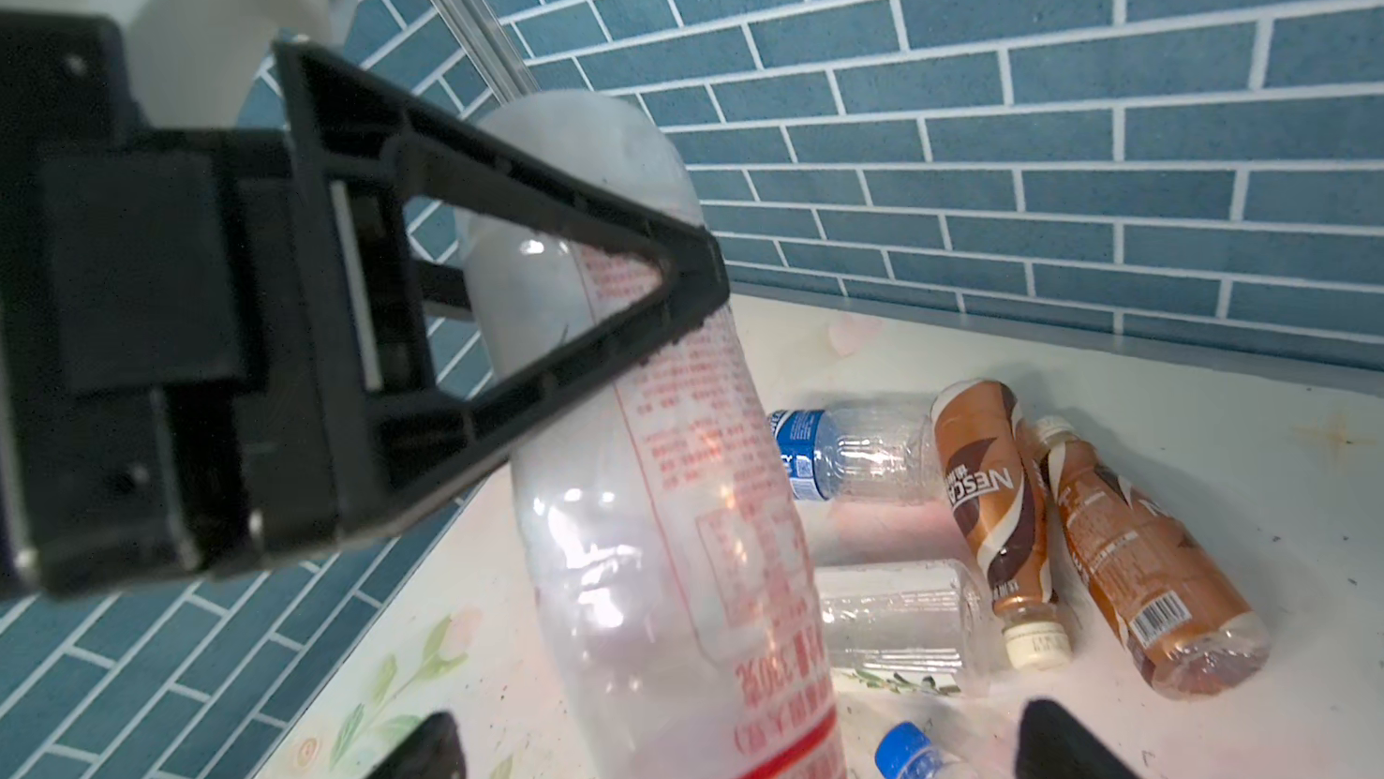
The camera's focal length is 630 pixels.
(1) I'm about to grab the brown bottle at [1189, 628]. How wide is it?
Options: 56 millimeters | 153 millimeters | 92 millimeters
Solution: 56 millimeters
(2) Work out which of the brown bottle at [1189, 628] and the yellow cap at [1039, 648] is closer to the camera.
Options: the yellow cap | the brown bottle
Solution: the brown bottle
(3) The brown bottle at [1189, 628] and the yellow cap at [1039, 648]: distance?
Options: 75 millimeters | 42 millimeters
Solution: 75 millimeters
